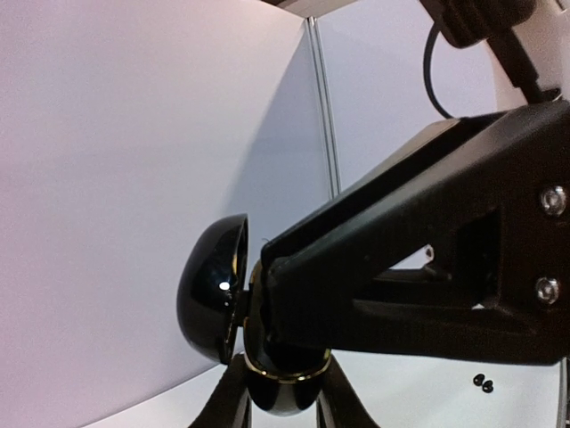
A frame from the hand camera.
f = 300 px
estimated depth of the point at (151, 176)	21.8 inches.
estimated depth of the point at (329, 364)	3.1 inches.
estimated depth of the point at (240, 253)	3.5 inches.
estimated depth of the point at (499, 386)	16.0 inches.
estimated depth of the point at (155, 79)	21.5 inches.
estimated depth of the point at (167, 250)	22.9 inches.
